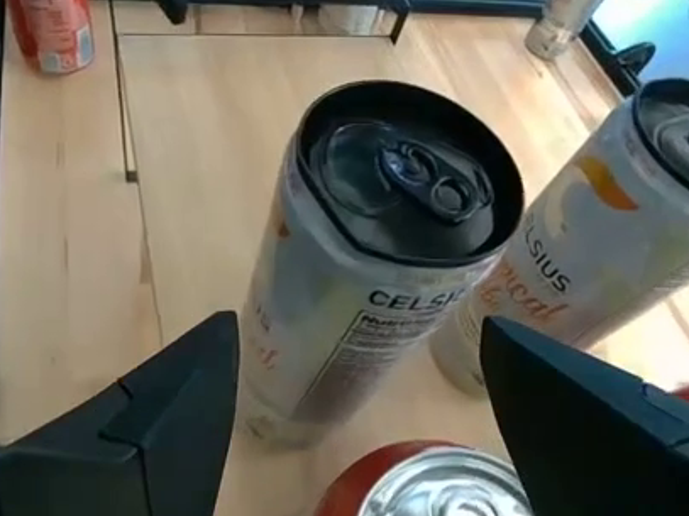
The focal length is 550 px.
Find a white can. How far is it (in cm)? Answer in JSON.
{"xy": [679, 183], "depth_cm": 14.9}
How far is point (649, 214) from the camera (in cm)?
15.7
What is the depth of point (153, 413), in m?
0.065
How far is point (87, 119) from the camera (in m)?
0.494
